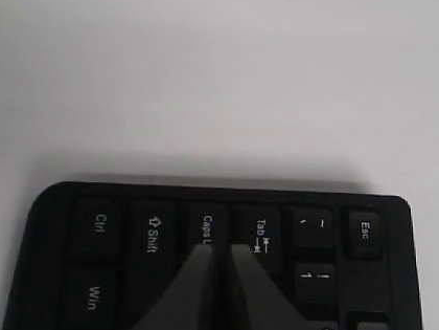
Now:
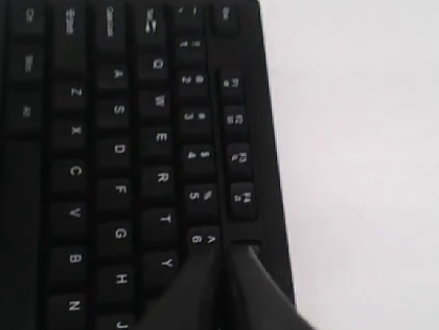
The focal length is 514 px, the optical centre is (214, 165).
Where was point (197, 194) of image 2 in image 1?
out of view
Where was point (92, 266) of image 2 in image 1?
out of view
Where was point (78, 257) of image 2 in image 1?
out of view
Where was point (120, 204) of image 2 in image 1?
out of view
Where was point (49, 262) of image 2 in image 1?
out of view
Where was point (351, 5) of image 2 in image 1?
out of view
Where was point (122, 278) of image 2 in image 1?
out of view
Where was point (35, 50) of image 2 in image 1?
[103, 277]
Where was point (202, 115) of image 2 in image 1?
out of view
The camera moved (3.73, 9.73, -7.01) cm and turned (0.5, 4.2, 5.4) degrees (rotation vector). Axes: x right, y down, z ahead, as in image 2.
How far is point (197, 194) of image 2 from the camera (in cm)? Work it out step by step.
Match in image 1: out of view, so can't triangulate
Depth ≈ 23.0 cm
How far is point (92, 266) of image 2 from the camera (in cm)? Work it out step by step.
Match in image 1: out of view, so can't triangulate
Depth ≈ 21.7 cm
